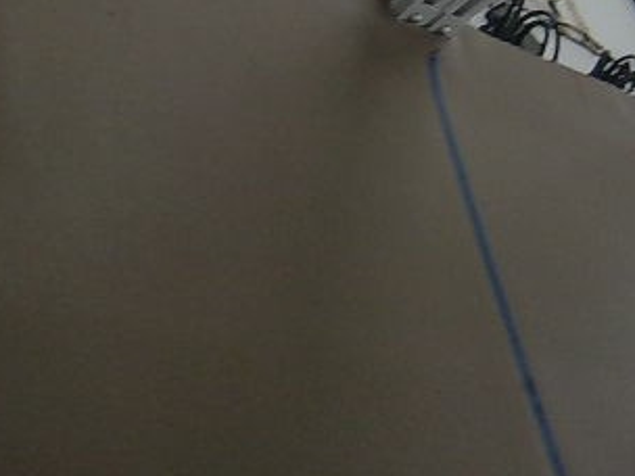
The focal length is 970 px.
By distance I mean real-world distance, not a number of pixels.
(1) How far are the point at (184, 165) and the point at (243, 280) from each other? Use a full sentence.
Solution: Taking depth into account, the point at (184, 165) and the point at (243, 280) are 68 mm apart.
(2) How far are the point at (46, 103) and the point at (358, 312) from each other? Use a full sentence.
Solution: Taking depth into account, the point at (46, 103) and the point at (358, 312) are 196 mm apart.
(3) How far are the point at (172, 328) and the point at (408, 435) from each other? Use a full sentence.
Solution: Taking depth into account, the point at (172, 328) and the point at (408, 435) are 138 mm apart.
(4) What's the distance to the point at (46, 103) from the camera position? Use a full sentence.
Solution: The scene depth at the point at (46, 103) is 469 mm.
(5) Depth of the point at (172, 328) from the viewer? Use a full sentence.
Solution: The point at (172, 328) appears at a camera distance of 455 mm.
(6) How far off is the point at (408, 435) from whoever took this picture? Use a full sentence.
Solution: The point at (408, 435) is at a depth of 509 mm.
